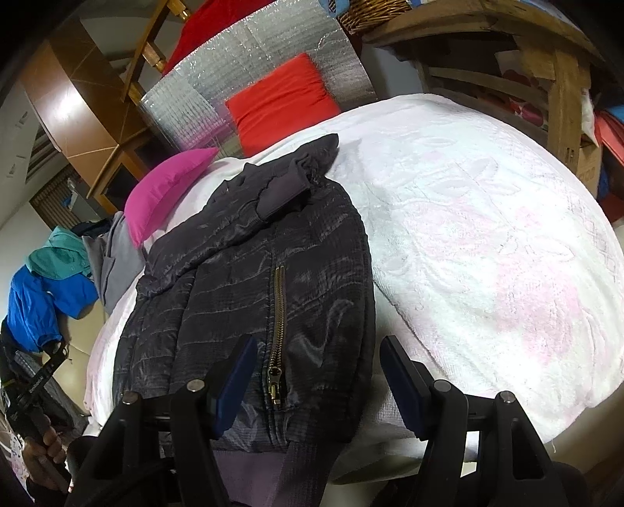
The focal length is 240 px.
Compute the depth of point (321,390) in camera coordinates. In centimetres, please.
13.3 centimetres

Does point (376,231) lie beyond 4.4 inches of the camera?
Yes

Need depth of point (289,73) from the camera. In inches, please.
27.3 inches

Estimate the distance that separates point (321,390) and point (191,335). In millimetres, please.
192 millimetres

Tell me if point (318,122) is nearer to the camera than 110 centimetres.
Yes

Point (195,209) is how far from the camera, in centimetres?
66.7 centimetres

